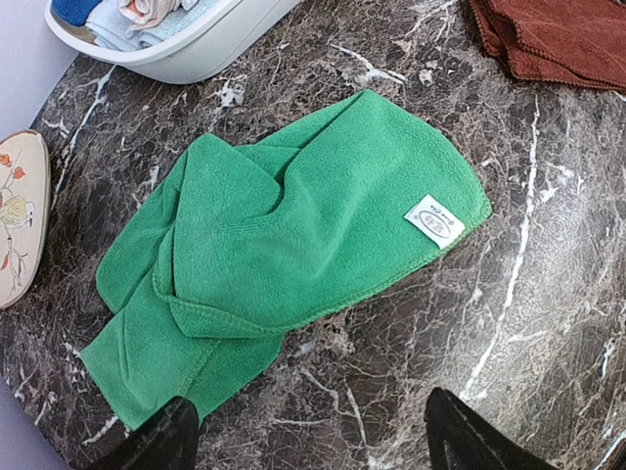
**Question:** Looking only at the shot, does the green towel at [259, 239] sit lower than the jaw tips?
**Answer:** no

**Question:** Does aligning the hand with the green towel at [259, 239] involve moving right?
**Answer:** no

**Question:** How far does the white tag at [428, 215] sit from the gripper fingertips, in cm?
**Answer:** 15.8 cm

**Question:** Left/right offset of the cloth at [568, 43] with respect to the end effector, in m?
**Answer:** right 0.235 m

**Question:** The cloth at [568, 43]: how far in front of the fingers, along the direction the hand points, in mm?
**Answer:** 193 mm

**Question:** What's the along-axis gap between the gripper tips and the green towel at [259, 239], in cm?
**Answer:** 11.2 cm

